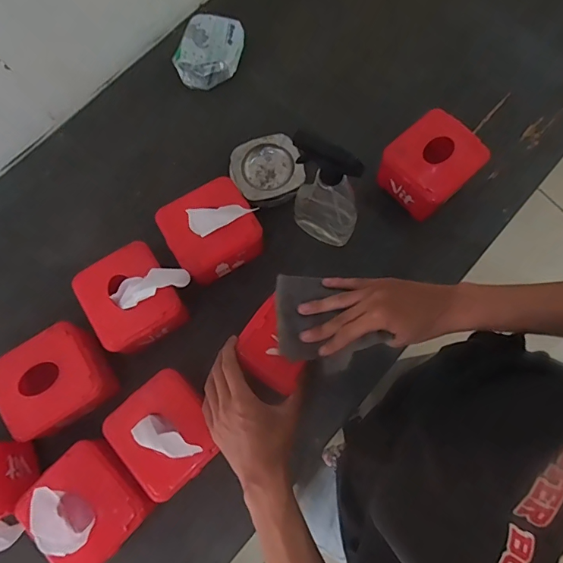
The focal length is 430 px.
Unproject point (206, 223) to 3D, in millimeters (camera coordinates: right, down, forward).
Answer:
(-97, -75, 556)

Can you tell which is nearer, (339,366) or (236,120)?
(339,366)

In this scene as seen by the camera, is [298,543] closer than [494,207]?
Yes

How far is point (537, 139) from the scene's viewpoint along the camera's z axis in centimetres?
72.8

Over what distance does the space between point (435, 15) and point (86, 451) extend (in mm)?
948

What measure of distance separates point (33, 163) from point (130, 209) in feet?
0.615

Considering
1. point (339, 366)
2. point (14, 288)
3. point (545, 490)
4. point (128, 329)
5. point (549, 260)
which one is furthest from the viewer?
point (549, 260)

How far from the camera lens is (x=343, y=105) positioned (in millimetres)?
789

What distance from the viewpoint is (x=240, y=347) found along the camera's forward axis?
53.4 cm

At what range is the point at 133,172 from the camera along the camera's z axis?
73.0 cm

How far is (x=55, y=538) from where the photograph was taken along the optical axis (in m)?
0.473

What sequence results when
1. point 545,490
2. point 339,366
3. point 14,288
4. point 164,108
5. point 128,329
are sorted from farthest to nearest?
point 164,108, point 14,288, point 128,329, point 339,366, point 545,490

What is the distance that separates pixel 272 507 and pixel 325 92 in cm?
68.6

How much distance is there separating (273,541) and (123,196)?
56.2 centimetres

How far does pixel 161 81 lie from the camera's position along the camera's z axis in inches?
31.00

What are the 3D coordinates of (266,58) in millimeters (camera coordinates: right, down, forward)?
(-27, -405, 777)

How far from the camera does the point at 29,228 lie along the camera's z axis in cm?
70.2

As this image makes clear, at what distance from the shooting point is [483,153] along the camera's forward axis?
0.637m

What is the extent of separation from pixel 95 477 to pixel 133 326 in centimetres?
18.9

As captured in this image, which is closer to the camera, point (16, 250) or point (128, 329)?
point (128, 329)

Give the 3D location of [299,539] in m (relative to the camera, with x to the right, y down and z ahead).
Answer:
(0.017, 0.249, 0.413)

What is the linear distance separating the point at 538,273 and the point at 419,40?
86.4 cm

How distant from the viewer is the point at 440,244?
69.5cm
